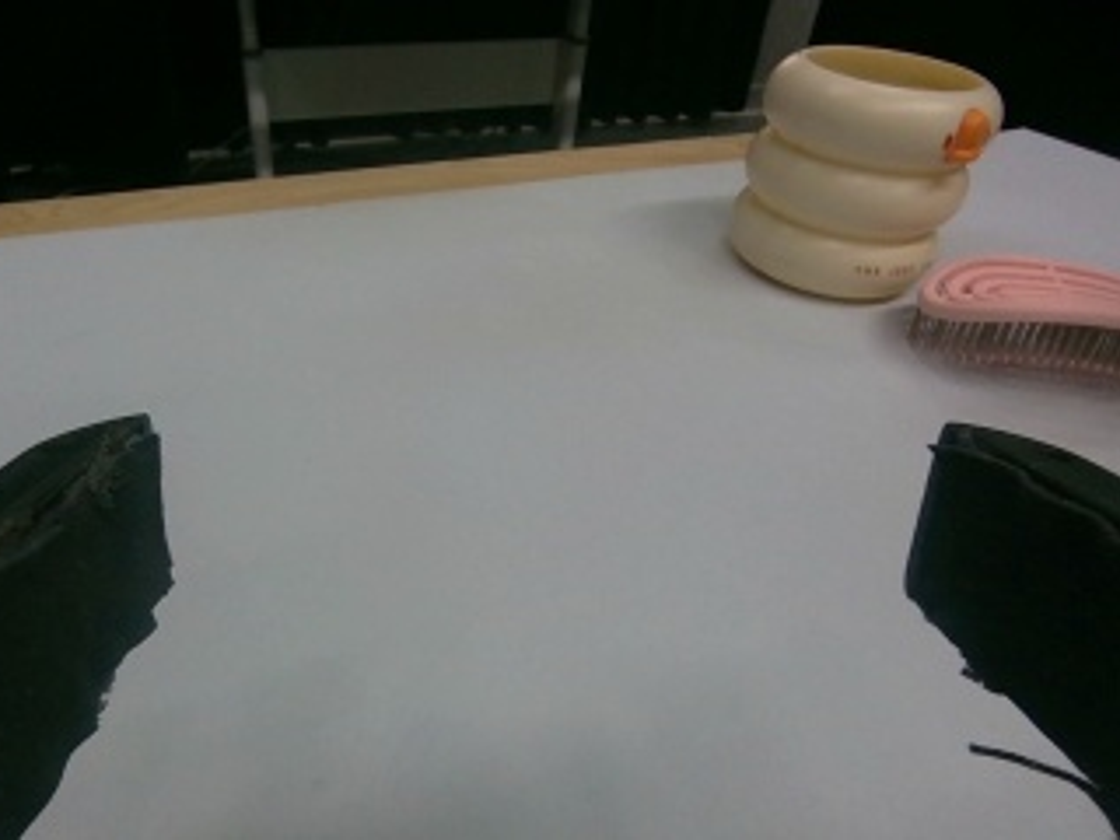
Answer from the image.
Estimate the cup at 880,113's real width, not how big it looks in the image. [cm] Around 9.5 centimetres, I'd say.
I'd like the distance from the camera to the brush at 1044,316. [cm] Somewhere near 31.5 centimetres.
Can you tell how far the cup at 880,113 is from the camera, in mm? The cup at 880,113 sits about 321 millimetres away.
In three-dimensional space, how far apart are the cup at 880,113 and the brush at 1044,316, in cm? I'd say 10.9 centimetres.
